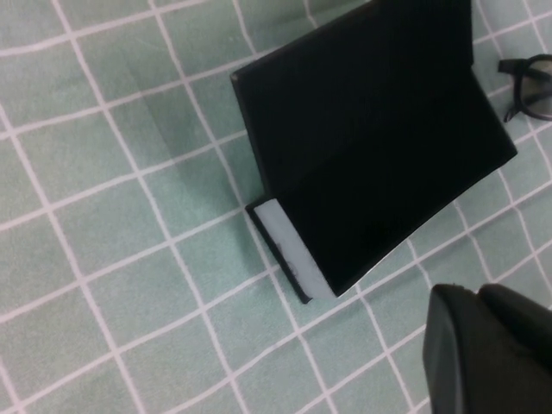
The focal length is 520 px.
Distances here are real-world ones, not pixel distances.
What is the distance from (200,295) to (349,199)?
0.309 feet

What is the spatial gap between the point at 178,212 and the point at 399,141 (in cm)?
13.1

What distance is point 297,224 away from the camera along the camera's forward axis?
263mm

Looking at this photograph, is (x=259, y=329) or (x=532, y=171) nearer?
(x=259, y=329)

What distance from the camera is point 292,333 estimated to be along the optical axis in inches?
11.48

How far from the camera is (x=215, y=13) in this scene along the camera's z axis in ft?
0.990

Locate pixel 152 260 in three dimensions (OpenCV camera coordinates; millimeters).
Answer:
(-62, 24, 267)

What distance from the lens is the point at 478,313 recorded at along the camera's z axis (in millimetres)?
94

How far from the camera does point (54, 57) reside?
10.44 inches

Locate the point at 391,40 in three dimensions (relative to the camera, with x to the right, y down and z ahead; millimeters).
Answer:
(62, -91, 276)

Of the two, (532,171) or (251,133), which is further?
(532,171)

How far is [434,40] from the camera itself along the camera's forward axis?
0.296 metres

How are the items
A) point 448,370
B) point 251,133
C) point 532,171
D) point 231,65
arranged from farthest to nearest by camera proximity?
point 532,171 > point 231,65 > point 251,133 > point 448,370

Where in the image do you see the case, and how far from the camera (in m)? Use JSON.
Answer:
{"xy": [379, 147], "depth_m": 0.292}

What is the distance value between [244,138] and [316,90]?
0.060 metres

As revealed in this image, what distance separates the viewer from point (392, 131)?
0.971 ft

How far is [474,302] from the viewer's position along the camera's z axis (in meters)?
0.100

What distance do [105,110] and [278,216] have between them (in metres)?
0.105
